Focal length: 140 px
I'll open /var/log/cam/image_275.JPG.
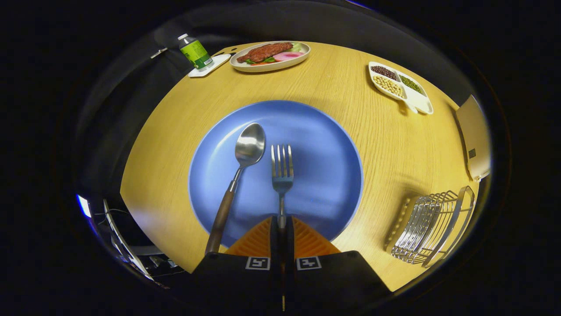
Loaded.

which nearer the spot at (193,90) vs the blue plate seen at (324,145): the blue plate seen at (324,145)
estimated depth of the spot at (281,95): 21 centimeters
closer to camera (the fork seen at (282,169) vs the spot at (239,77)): the fork seen at (282,169)
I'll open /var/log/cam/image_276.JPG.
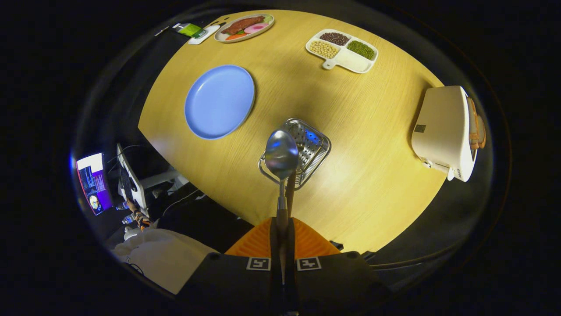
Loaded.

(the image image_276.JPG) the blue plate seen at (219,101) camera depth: 29 centimeters
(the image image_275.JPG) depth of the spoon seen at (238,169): 16 centimeters
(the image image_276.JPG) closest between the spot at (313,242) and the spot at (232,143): the spot at (313,242)
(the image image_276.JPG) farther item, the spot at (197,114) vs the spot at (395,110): the spot at (197,114)
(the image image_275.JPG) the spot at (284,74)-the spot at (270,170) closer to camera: the spot at (270,170)
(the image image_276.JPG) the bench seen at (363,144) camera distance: 26 centimeters
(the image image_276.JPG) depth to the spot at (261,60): 25 centimeters
